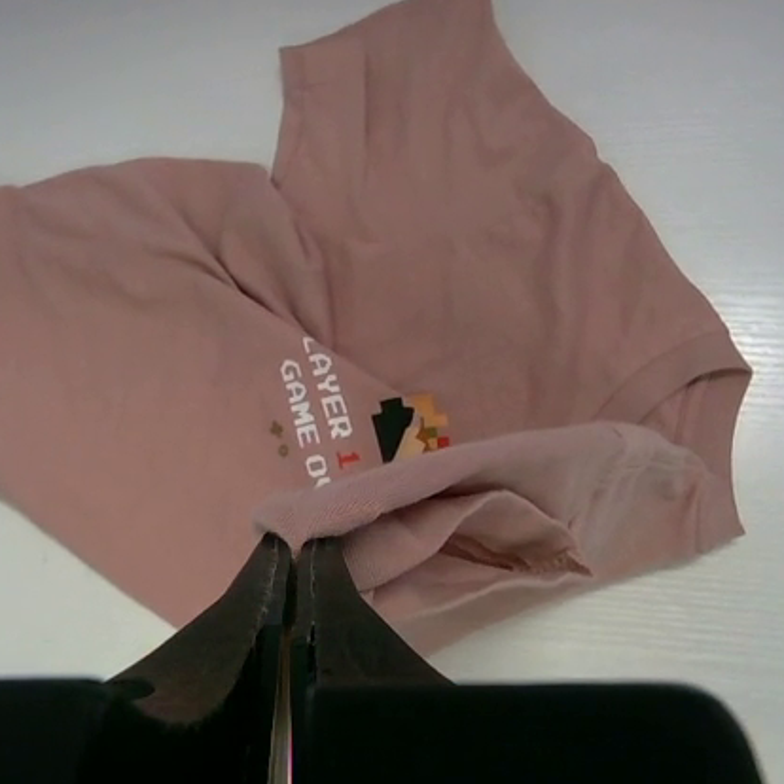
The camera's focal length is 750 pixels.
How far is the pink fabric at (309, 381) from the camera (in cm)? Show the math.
True span ≈ 44.4 cm
Edge pixels: (20, 509), (652, 231)
Span in the image = √((652 − 20)² + (509 − 231)²) = 690 px
Distance = focal length × true span ÷ span in the image = 750 × 44.4 ÷ 690 = 48.3 cm
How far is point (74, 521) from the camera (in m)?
0.503
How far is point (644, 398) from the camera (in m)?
0.425
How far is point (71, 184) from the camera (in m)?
0.534
